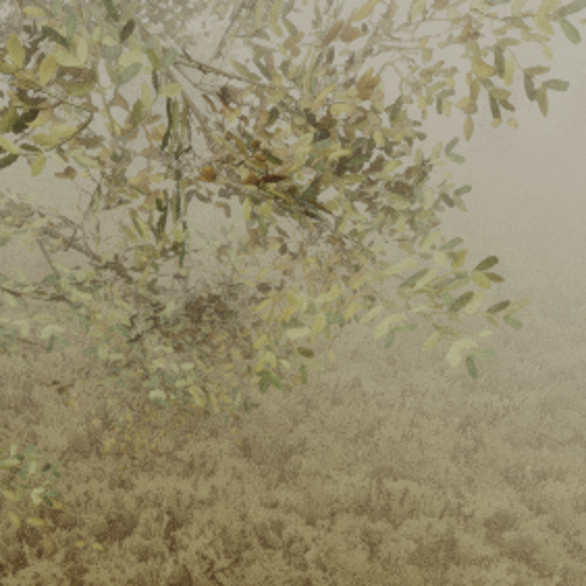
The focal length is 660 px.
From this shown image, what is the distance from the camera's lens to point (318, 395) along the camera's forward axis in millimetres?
9897

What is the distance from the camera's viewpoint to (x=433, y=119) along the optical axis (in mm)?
34562

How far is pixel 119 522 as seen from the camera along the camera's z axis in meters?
7.39

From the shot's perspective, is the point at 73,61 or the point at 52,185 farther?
the point at 52,185

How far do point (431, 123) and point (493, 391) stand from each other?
24.1 meters

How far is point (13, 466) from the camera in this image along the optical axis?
5.11m

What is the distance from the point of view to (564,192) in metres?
24.8

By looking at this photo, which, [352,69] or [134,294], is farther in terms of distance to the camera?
[134,294]

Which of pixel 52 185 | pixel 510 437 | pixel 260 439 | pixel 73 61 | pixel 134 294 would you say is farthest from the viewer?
pixel 52 185

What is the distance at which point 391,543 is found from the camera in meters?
7.36

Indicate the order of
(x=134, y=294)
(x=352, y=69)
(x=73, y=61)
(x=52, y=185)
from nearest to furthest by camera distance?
(x=73, y=61)
(x=352, y=69)
(x=134, y=294)
(x=52, y=185)

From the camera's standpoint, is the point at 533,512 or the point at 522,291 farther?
the point at 522,291

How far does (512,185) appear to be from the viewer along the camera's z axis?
23.3 meters

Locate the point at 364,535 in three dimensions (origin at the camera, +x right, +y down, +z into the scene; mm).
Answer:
(859, 2949, 7758)

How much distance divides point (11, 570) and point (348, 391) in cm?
528

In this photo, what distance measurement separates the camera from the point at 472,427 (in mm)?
10459

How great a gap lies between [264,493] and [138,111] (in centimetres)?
538

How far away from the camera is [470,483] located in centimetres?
908

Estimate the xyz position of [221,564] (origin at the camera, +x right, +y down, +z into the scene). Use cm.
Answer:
(-75, 284, 655)

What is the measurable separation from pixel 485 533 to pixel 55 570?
498 cm

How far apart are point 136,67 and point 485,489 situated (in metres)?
6.85

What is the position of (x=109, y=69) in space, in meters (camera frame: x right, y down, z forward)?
(-0.95, -1.11, 3.54)
